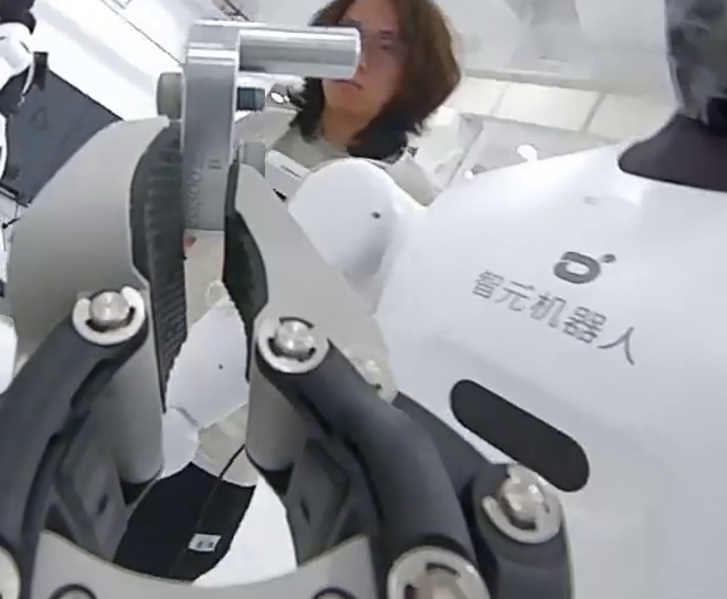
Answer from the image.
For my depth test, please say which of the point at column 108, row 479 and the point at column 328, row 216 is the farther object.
point at column 328, row 216

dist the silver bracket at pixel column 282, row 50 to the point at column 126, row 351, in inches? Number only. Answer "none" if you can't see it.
3.0

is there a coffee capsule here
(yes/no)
No.

